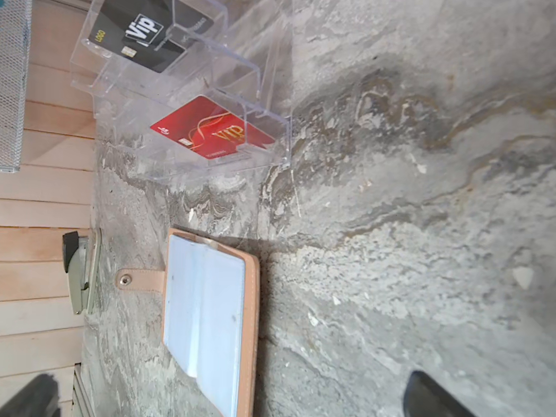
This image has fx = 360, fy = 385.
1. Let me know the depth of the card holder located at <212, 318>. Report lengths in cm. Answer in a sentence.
It's about 24.7 cm away.
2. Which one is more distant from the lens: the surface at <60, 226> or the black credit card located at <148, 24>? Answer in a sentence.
The surface at <60, 226> is further.
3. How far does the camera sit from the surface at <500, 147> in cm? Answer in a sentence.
That's 12.8 cm.
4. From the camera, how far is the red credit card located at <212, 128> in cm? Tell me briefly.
Looks like 21.9 cm.
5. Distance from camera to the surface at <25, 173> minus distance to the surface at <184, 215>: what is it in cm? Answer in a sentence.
It's 33.6 cm deeper.
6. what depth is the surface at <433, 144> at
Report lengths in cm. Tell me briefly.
Roughly 14.4 cm.
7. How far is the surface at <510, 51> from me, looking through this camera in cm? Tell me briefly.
12.6 cm from the camera.
